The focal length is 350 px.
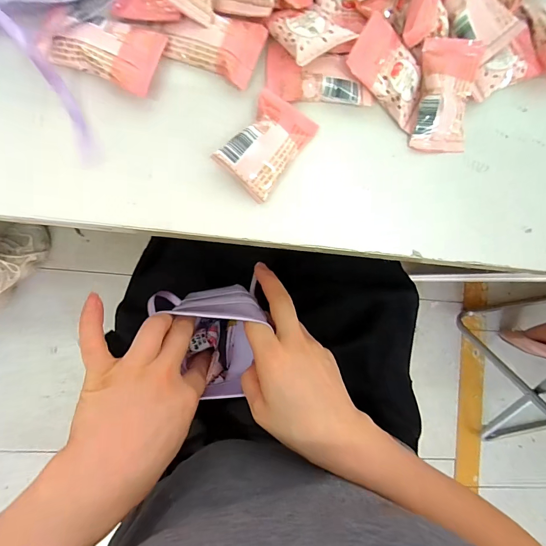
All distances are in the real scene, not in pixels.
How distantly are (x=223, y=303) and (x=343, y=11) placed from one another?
0.228 m

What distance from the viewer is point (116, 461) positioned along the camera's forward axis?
217 mm

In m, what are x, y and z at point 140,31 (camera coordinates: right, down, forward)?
(-0.081, -0.147, 0.213)

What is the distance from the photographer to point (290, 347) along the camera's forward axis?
0.265m

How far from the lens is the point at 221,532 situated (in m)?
0.184

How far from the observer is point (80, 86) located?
0.218 m

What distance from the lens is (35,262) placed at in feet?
2.785

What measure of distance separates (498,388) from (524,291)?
1.021 ft

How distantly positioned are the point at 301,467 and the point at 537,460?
1.173 m

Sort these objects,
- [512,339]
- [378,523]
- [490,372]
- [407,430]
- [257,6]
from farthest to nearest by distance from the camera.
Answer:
[490,372] → [512,339] → [407,430] → [257,6] → [378,523]

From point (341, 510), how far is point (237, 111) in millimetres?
258

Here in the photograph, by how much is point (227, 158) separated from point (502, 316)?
3.549 feet

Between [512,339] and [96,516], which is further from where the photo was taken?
[512,339]

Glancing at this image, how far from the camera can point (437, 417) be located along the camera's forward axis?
1.000m

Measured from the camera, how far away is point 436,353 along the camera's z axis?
1015 mm

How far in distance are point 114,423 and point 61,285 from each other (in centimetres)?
87.5

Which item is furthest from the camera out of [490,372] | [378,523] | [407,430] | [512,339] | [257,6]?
[490,372]

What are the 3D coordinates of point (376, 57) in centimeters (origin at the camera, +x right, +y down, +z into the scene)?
(6.5, -13.5, 22.0)

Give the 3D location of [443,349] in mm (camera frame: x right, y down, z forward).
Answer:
(494, 223, 1015)

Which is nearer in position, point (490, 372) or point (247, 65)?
point (247, 65)

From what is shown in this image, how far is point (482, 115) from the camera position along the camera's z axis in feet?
0.837

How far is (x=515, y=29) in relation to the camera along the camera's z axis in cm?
23.3

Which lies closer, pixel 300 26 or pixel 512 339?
pixel 300 26
